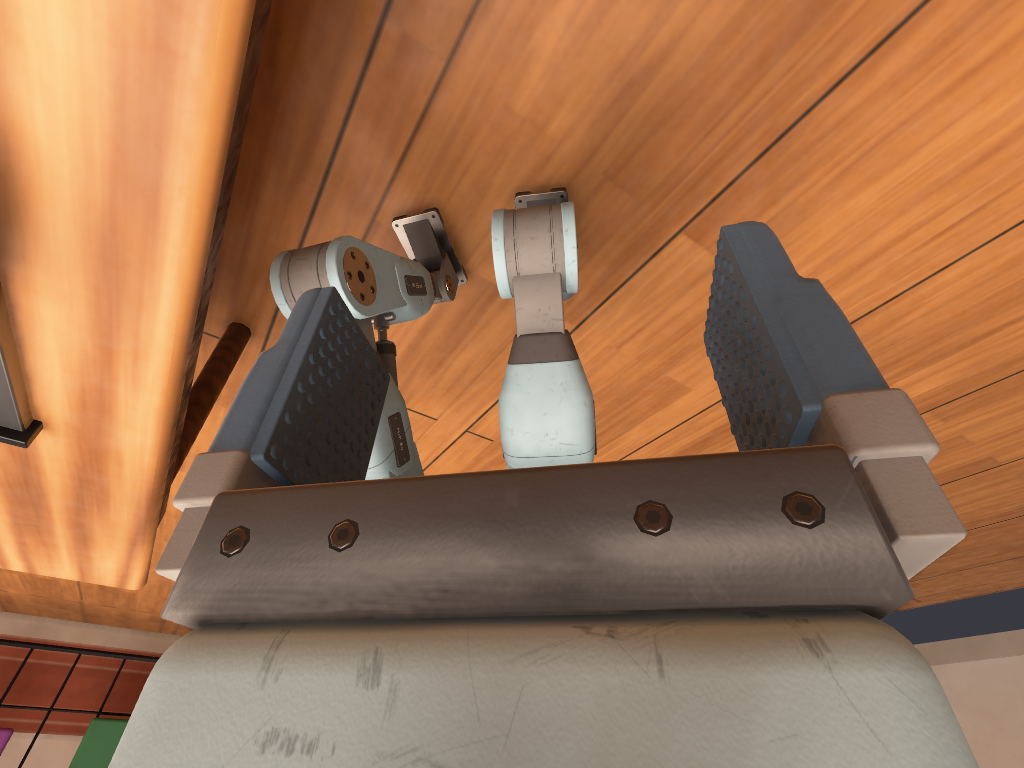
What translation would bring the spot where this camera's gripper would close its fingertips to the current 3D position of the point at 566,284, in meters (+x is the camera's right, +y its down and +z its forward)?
(0.073, -0.122, 0.546)

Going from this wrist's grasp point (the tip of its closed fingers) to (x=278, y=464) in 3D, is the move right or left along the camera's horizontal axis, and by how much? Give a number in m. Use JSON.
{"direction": "left", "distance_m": 0.051}

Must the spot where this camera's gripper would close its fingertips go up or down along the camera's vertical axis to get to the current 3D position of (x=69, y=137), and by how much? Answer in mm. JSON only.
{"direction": "up", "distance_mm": 135}

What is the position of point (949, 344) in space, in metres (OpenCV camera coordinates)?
(1.342, -0.121, 1.457)

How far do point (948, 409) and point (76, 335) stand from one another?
2344 millimetres

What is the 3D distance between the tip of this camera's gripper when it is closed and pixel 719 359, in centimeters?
5.1

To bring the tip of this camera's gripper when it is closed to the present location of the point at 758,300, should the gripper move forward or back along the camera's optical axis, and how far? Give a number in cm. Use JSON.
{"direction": "back", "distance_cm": 3.9}

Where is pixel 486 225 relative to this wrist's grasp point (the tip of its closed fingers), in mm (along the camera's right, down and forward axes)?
(-68, -377, 1059)

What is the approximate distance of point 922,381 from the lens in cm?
159.3

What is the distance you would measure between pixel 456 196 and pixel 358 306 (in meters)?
0.525

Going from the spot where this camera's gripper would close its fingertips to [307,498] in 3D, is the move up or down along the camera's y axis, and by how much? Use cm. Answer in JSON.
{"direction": "down", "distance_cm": 3.7}

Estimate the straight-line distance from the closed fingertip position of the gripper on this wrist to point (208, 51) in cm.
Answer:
27.0

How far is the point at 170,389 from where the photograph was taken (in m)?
0.503

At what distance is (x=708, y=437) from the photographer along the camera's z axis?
6.199ft

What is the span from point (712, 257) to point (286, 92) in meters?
1.054

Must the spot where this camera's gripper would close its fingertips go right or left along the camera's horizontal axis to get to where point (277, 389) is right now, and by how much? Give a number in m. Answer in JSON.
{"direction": "left", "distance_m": 0.055}

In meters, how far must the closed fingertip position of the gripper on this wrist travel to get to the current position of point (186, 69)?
0.279

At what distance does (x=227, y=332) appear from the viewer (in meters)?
1.446

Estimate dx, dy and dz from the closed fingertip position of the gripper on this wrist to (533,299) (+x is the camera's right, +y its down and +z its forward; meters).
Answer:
(0.026, -0.100, 0.541)

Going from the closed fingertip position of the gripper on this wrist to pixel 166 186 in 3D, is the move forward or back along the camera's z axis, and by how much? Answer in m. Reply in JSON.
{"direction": "forward", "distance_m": 0.190}
